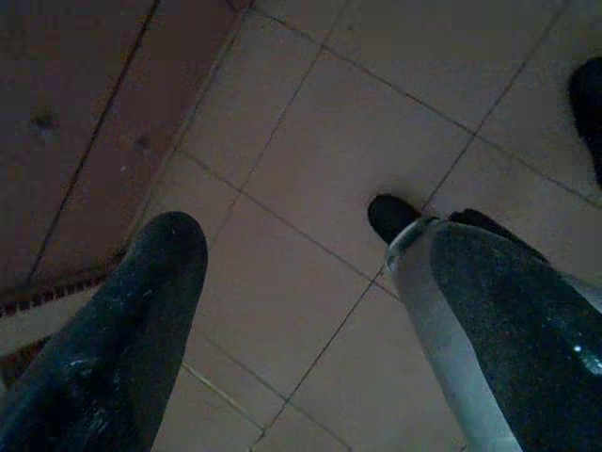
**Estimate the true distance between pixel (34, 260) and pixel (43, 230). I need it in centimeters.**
5.4 cm.

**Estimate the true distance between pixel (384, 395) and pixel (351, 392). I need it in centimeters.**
6.0 cm.

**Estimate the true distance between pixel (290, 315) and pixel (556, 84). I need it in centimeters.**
57.9 cm.

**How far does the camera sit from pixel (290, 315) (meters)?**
0.721 m.

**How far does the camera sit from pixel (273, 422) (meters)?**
0.758 m.

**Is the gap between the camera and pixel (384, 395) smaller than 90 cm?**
Yes.

